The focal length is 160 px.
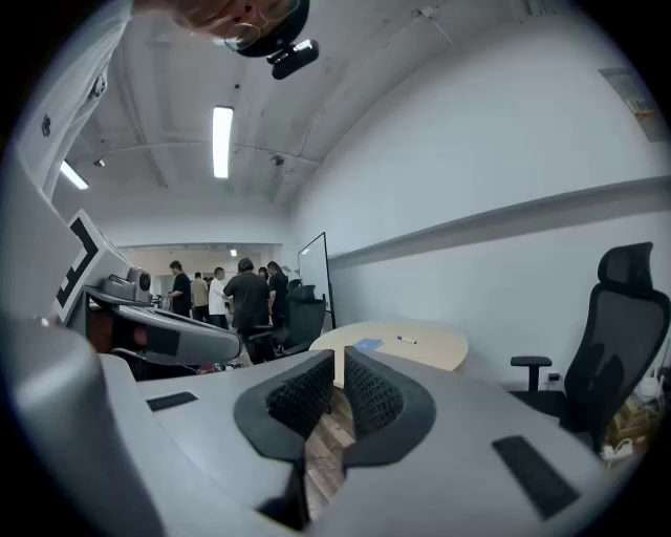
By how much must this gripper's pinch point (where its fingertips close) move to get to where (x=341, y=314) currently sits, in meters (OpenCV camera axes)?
(0.052, 0.657, 2.366)

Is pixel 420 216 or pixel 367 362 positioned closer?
pixel 367 362

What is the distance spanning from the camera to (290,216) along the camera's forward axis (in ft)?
13.17

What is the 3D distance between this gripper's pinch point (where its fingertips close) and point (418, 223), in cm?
136.2

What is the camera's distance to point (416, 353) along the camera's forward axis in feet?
2.52

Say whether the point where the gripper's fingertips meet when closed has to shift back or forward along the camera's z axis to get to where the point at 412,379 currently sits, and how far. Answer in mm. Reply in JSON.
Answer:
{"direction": "back", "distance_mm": 44}

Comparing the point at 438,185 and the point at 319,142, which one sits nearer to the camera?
the point at 438,185

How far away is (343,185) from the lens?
80.78 inches

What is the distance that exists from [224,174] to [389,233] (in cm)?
275.8

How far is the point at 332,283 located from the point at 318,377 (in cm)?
257.7

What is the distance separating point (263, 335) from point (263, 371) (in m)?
1.70

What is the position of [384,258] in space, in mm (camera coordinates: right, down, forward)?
(515, -125, 1737)

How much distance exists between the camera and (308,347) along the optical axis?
3.806ft

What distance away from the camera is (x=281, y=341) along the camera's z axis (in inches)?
70.94

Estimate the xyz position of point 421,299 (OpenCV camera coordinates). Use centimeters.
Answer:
(77.9, 27.8, 136.5)

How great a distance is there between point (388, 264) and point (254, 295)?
177.2cm

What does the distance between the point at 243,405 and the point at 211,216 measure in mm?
4173

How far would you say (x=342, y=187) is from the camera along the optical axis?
2065mm

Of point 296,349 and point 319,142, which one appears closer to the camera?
point 296,349

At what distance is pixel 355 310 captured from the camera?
2.17 meters

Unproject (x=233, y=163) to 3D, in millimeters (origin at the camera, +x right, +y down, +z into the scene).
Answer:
(-1957, -1987, 2300)

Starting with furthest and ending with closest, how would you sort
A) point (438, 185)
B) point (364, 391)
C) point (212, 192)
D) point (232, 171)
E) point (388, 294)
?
point (212, 192), point (232, 171), point (388, 294), point (438, 185), point (364, 391)

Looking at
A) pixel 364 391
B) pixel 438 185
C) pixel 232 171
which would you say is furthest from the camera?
pixel 232 171

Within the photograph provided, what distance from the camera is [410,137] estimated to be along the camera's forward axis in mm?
1146

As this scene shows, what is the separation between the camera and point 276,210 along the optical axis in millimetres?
3838

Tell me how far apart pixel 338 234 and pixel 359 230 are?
444 millimetres

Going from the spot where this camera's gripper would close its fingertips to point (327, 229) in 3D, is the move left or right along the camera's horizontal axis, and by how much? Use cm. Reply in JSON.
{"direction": "left", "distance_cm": 16.2}
